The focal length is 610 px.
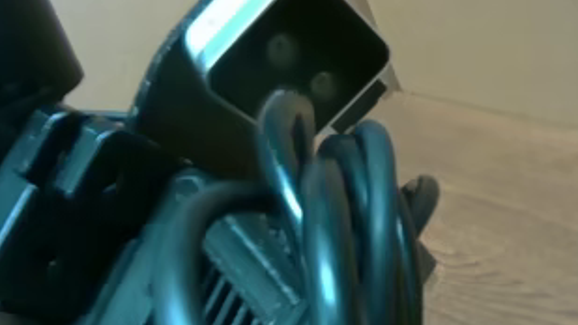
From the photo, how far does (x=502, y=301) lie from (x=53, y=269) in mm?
528

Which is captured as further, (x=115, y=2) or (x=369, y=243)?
(x=115, y=2)

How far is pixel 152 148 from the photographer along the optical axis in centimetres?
15.2

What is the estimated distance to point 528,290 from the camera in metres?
0.59

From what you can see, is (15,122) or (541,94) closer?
(15,122)

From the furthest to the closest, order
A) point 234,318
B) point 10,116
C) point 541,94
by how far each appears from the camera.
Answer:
1. point 541,94
2. point 10,116
3. point 234,318

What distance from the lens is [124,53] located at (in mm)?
992

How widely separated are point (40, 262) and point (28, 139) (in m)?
0.03

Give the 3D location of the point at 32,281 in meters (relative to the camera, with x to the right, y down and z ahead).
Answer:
(-0.061, 0.029, 0.155)

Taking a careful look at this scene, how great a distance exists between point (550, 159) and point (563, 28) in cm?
16.4

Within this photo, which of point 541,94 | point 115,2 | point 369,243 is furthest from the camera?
point 115,2

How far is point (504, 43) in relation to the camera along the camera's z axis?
2.667 feet

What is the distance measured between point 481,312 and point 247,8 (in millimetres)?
519

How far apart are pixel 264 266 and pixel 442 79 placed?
0.92 m

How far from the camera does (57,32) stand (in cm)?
21.5

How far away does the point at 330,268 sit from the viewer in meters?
0.07

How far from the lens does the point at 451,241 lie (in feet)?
2.33

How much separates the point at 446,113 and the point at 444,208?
0.853ft

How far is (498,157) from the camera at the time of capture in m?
0.80

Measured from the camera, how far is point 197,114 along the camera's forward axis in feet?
0.56

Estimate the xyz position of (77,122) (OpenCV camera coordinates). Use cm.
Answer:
(-4.9, -0.9, 15.4)

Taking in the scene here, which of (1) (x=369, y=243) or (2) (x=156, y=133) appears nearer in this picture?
(1) (x=369, y=243)

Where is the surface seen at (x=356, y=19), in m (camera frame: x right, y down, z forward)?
(0.019, -0.038, 0.166)
